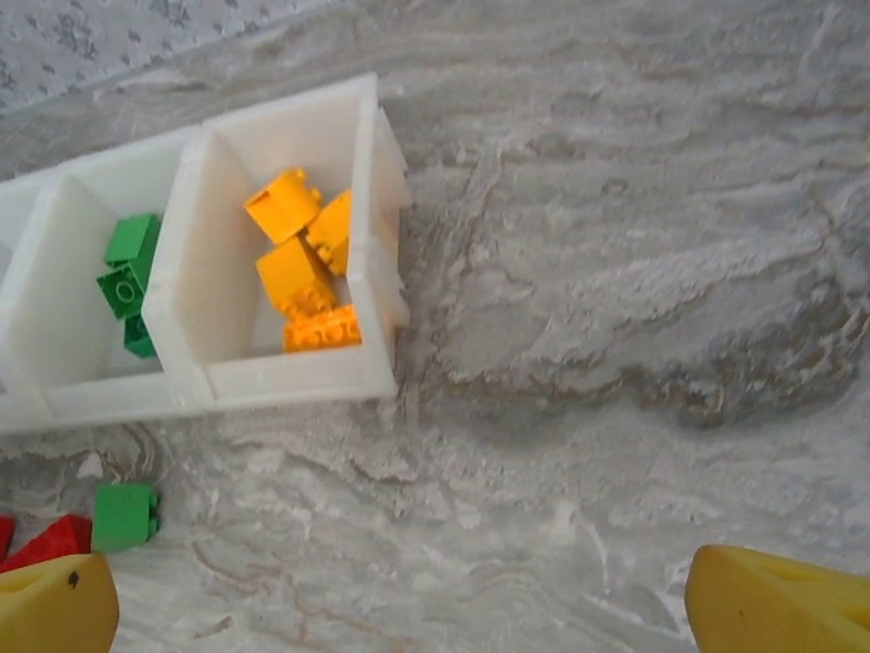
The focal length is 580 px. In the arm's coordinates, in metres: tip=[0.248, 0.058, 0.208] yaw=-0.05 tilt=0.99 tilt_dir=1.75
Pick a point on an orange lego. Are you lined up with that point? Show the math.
Orange lego: pixel (285, 204)
Going straight down, the gripper lands at: (549, 639)
Offset right in the picture ≈ -0.116 m
Offset up in the picture ≈ 0.240 m
Picture right, in the arm's axes = (cos(yaw), sin(yaw)) = (cos(-0.05), sin(-0.05)) = (0.999, -0.050)
Picture up, in the arm's axes = (-sin(yaw), cos(yaw)) = (0.050, 0.999)
Move = offset right × picture right + offset up × picture up = -0.116 × (0.999, -0.050) + 0.240 × (0.050, 0.999) = (-0.104, 0.246) m
Goal = tip + move = (0.248, 0.058) + (-0.104, 0.246) = (0.144, 0.304) m
Distance to move = √((-0.104)² + 0.246²) = 0.267 m
Lined up (within 0.02 m)? 0.267 ≥ 0.02, so no
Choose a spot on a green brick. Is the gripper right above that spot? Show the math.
Green brick: pixel (122, 521)
Going straight down, the gripper lands at: (549, 639)
Offset right in the picture ≈ -0.227 m
Offset up in the picture ≈ 0.068 m
Picture right, in the arm's axes = (cos(yaw), sin(yaw)) = (cos(-0.05), sin(-0.05)) = (0.999, -0.050)
Picture up, in the arm's axes = (-sin(yaw), cos(yaw)) = (0.050, 0.999)
Move = offset right × picture right + offset up × picture up = -0.227 × (0.999, -0.050) + 0.068 × (0.050, 0.999) = (-0.223, 0.079) m
Goal = tip + move = (0.248, 0.058) + (-0.223, 0.079) = (0.025, 0.137) m
Distance to move = √((-0.223)² + 0.079²) = 0.237 m
Lined up (within 0.02 m)? 0.237 ≥ 0.02, so no
